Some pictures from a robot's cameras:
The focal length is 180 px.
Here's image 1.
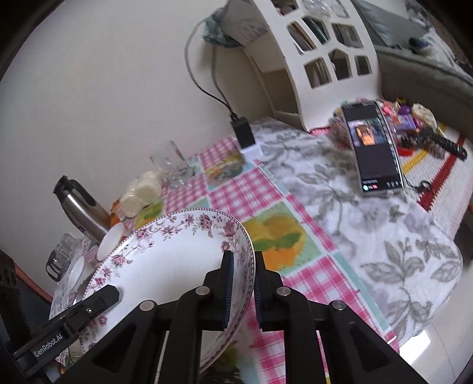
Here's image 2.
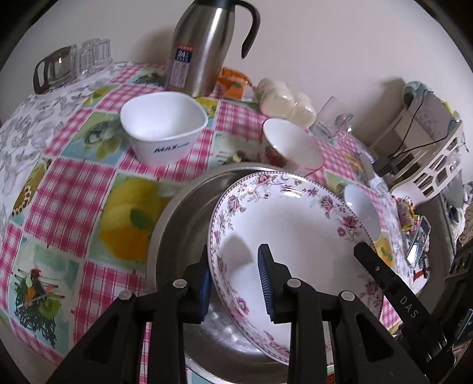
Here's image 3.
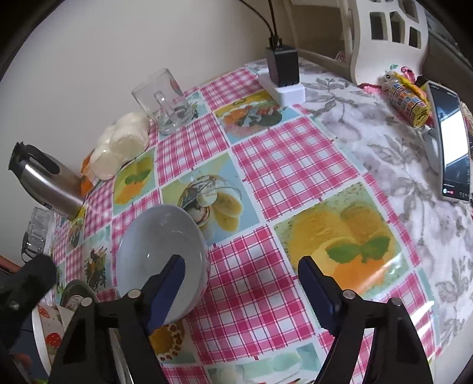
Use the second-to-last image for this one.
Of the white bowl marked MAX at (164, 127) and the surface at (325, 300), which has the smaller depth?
Pretty sure it's the surface at (325, 300).

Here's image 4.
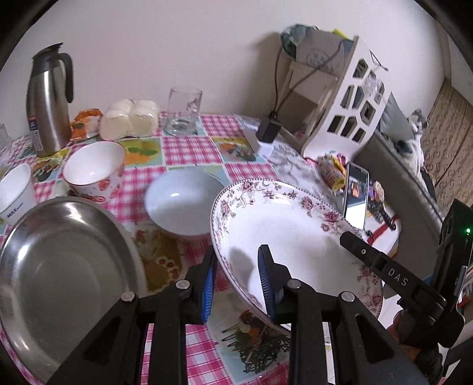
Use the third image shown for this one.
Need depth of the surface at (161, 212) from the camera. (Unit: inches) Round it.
It's about 7 in away.

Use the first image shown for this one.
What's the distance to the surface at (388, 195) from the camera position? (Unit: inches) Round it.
8 in or so.

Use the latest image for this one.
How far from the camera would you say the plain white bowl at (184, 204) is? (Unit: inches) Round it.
Approximately 10 in.

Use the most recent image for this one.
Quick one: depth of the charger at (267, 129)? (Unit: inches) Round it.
16 in, roughly.

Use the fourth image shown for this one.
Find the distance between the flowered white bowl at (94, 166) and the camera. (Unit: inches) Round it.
Depth: 10 in.

